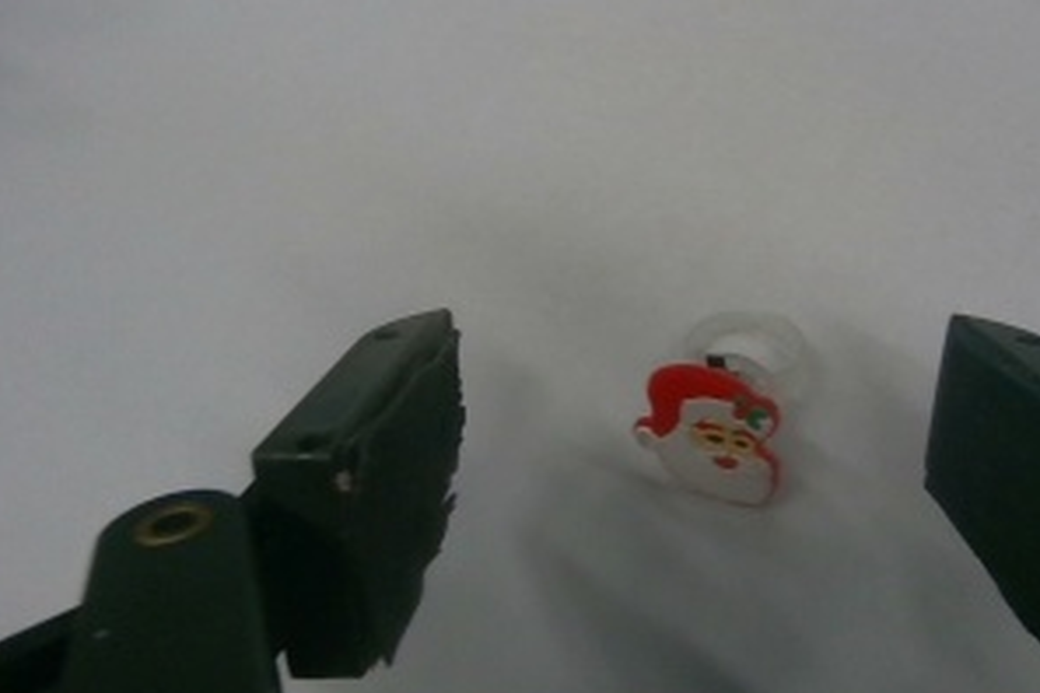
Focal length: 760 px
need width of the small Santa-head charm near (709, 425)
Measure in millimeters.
18
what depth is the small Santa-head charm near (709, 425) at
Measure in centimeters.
11.1
